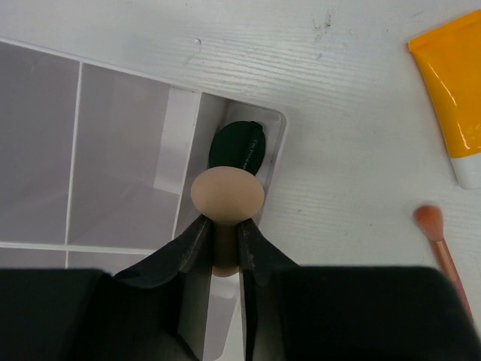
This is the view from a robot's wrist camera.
Which way does the white cap at pixel 467,167 travel if it's shoved inward, toward the photo's middle, left or right?
left
Leave the leftmost of the two items and take the other. Which one gets taken, the white cap at pixel 467,167 or the dark green disc?
the white cap
